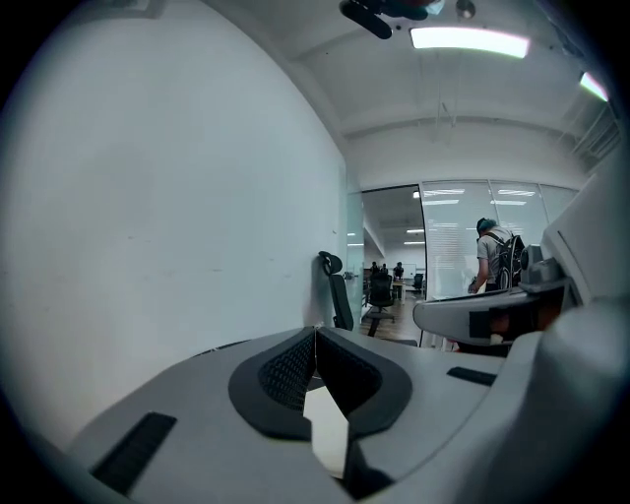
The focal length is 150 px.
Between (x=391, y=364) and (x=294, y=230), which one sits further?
(x=294, y=230)

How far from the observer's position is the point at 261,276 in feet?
2.161

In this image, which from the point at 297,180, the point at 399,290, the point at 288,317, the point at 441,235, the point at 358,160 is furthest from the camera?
the point at 399,290

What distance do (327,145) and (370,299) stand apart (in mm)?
3160

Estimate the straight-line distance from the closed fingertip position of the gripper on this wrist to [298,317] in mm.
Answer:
867

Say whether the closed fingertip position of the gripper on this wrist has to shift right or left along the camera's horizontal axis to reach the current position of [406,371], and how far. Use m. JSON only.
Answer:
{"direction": "right", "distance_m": 0.030}

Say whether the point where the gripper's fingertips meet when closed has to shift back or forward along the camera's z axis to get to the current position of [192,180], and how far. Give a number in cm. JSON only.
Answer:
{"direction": "forward", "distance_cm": 27.5}

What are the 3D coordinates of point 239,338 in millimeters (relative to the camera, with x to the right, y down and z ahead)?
(-307, 354, 531)

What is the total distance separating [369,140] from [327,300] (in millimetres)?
2846

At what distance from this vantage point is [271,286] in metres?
0.708

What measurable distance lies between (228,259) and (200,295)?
0.553 ft

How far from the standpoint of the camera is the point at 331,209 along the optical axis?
4.510 feet

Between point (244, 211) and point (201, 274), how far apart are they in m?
0.306

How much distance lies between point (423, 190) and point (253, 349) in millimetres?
2617

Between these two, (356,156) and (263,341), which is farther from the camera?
(356,156)

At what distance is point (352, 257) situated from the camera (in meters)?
1.757

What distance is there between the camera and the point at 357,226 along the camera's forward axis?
78.07 inches

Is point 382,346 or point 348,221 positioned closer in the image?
point 382,346

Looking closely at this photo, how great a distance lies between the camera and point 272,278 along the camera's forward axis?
0.716 meters

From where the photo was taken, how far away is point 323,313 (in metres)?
1.183

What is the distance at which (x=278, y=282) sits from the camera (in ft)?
2.466

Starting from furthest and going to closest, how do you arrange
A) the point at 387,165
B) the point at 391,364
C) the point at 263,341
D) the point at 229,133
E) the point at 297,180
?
1. the point at 387,165
2. the point at 297,180
3. the point at 229,133
4. the point at 263,341
5. the point at 391,364

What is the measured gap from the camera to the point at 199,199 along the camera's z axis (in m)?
0.414

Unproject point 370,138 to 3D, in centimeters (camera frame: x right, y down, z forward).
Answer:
(105.7, -213.6, 223.1)

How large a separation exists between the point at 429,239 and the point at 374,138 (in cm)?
204.0

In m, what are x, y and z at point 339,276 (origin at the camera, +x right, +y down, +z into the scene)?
(0.214, 0.191, 1.216)

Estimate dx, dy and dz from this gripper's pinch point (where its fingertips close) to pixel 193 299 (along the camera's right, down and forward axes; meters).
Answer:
(-0.400, 0.098, 0.284)
